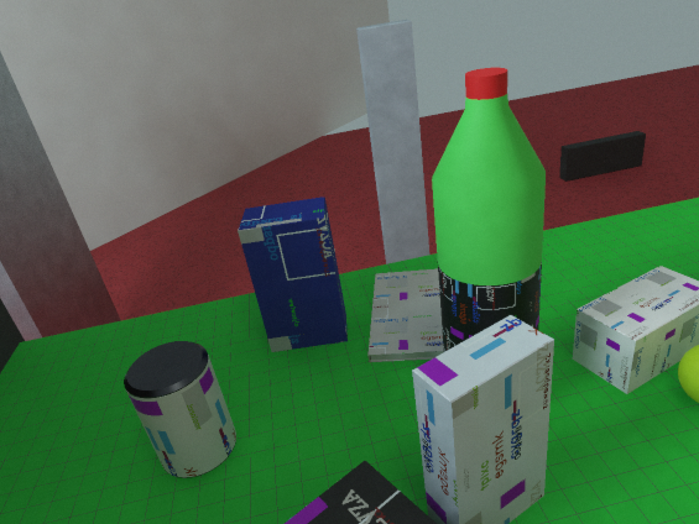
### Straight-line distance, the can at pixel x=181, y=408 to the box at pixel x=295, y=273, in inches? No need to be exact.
roughly 8 inches

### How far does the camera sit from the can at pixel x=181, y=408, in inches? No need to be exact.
About 18 inches.

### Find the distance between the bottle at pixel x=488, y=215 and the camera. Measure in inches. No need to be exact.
Somewhere near 15 inches.

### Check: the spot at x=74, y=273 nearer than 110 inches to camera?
yes

